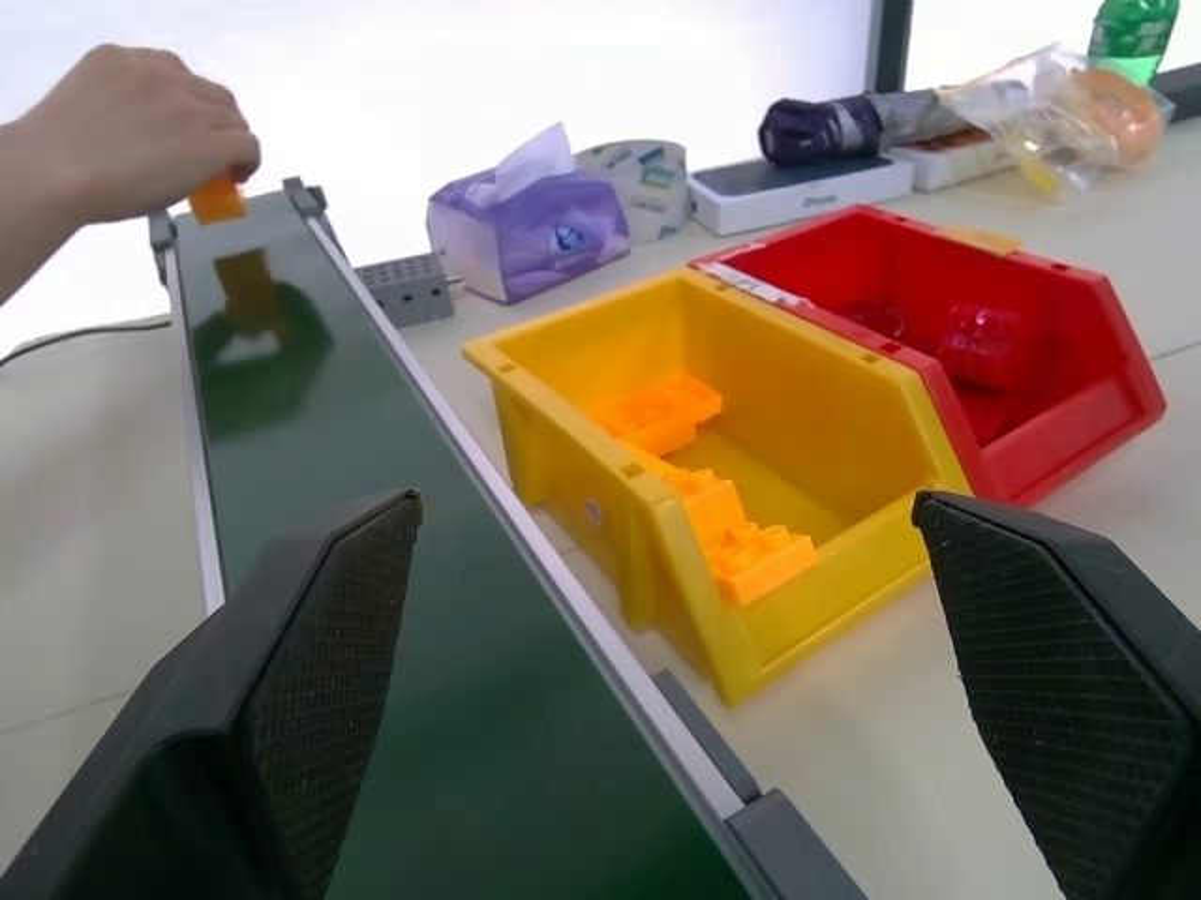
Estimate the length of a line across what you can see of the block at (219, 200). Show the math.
Real size ≈ 2.9 cm
Edges: (192, 206), (242, 196)
Size in the image = √((242 − 192)² + (206 − 196)²) = 51 px
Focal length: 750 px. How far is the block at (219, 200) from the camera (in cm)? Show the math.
Distance from the camera = focal length × real size / size in the image = 750 × 2.9 / 51 = 42.6 cm
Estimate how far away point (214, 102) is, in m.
0.409
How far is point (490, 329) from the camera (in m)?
0.513
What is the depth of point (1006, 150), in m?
0.621
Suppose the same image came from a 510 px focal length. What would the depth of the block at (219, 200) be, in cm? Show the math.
Distance from the camera = focal length × real size / size in the image = 510 × 2.9 / 51 = 29.0 cm
